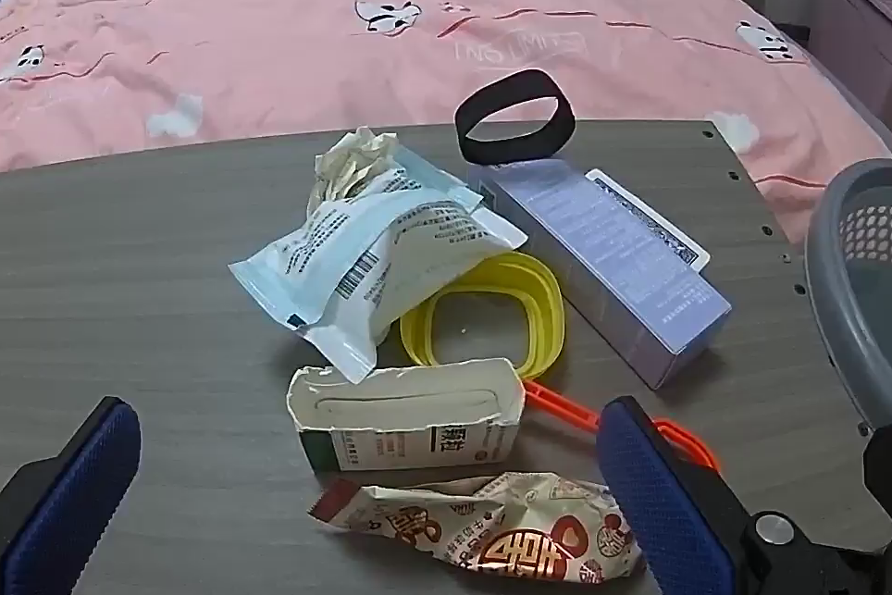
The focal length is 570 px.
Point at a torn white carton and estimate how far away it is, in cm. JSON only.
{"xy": [408, 415], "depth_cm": 19.6}
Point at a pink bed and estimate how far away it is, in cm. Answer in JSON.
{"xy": [320, 18], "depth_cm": 66.0}
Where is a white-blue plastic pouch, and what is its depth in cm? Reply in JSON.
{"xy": [366, 267], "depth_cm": 21.7}
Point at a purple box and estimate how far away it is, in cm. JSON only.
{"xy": [625, 267], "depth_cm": 23.7}
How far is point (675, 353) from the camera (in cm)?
20.6
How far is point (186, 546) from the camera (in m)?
0.200
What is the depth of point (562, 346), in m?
0.230
